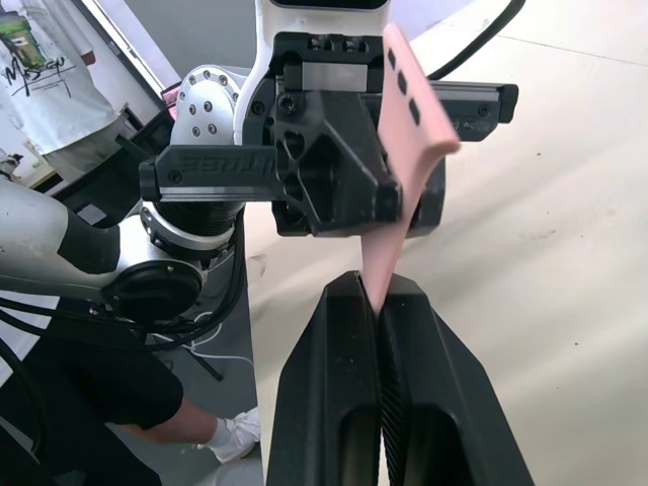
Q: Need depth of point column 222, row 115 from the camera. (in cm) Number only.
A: 20.9
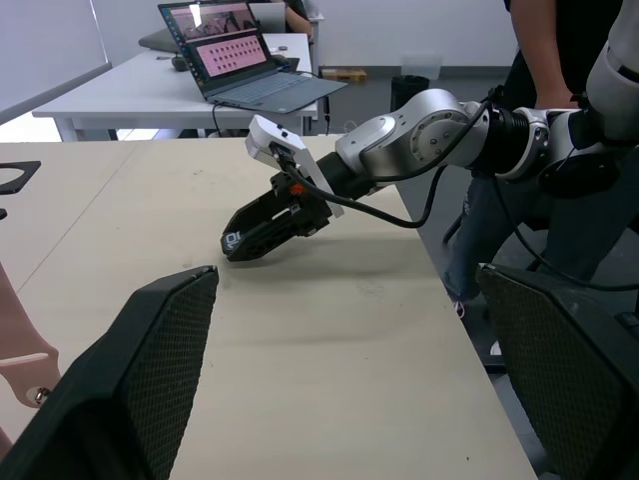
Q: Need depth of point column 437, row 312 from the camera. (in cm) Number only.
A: 33.4
